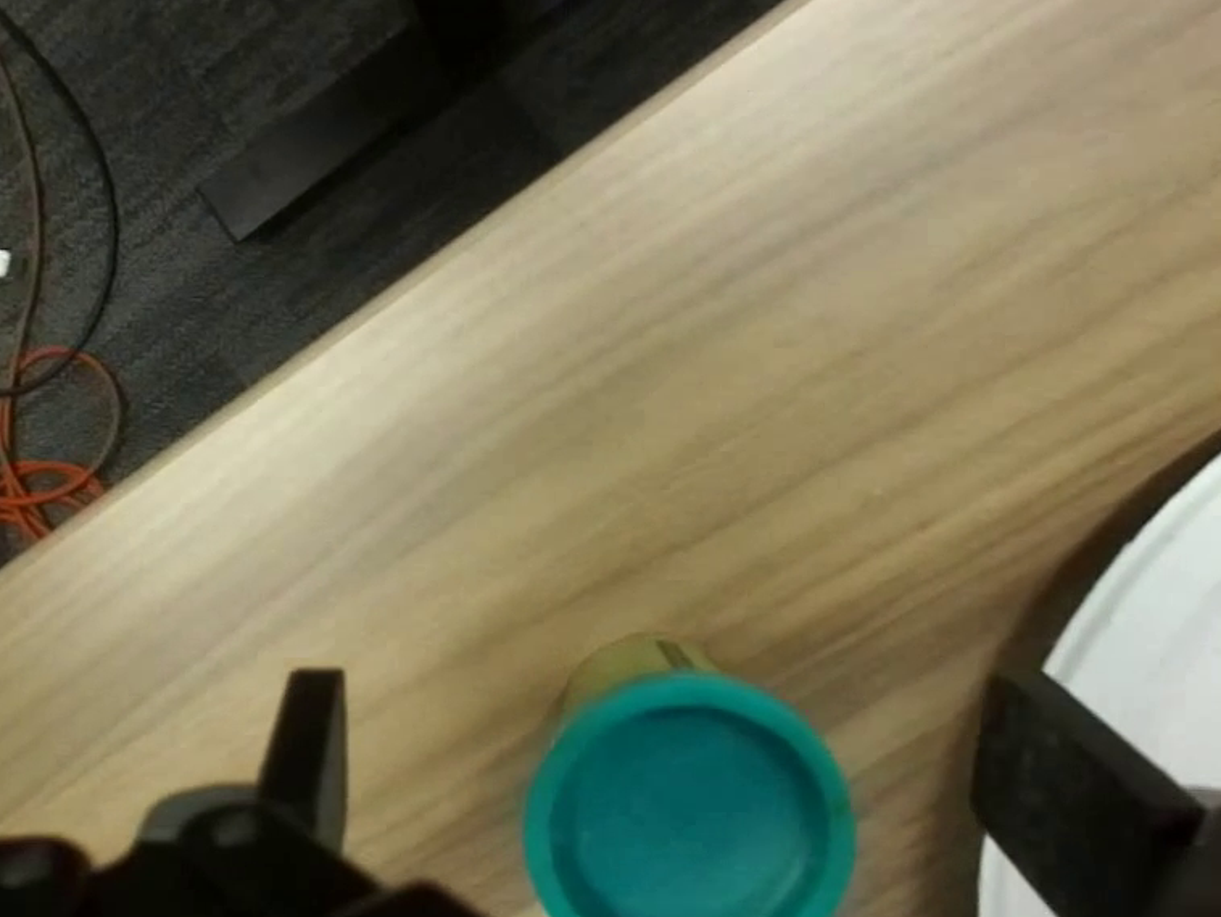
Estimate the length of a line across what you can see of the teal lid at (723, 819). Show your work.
True size ≈ 4.9 cm
Edges: (525, 826), (850, 816)
Size in the image = √((850 − 525)² + (826 − 816)²) = 325 px
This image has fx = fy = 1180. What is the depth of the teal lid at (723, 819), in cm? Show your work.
Distance from the camera = focal length × true size ÷ size in the image = 1180 × 4.9 ÷ 325 = 17.8 cm
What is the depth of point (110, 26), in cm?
125.1
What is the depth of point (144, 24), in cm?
124.8
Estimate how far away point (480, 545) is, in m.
0.23
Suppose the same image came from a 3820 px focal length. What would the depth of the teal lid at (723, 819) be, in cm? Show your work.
Distance from the camera = focal length × true size ÷ size in the image = 3820 × 4.9 ÷ 325 = 57.6 cm
